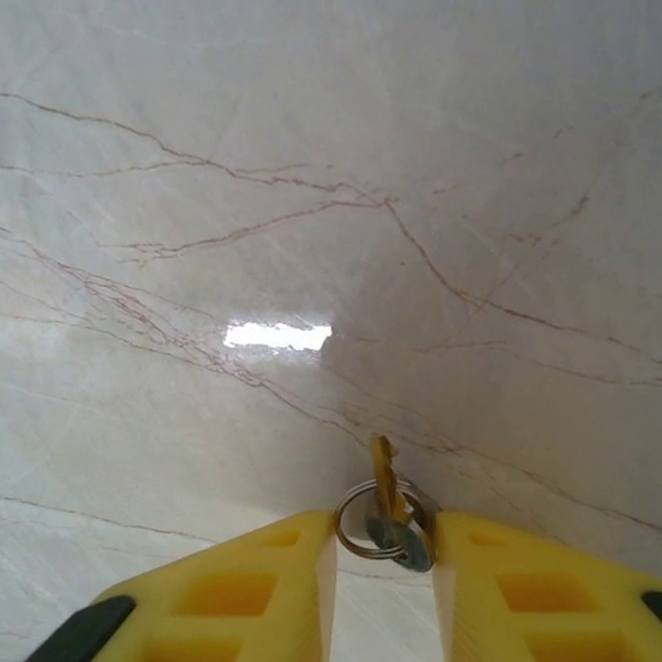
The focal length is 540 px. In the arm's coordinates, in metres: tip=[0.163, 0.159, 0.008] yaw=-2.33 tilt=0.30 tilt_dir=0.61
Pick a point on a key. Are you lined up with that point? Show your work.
Key: pixel (384, 484)
Spot straight below the gripper: (382, 537)
Gap right in the picture ≈ 0.001 m
Gap up in the picture ≈ 0.011 m
Picture right, in the arm's axes = (cos(yaw), sin(yaw)) = (cos(-2.33), sin(-2.33)) = (-0.688, -0.725)
Picture up, in the arm's axes = (-sin(yaw), cos(yaw)) = (0.725, -0.688)
Move = gap right × picture right + gap up × picture up = 0.001 × (-0.688, -0.725) + 0.011 × (0.725, -0.688) = (0.007, -0.008) m
Goal = tip + move = (0.163, 0.159) + (0.007, -0.008) = (0.170, 0.151) m
Length of the move = √(0.007² + (-0.008)²) = 0.011 m
Lined up (within 0.02 m)? 0.011 < 0.02, so yes
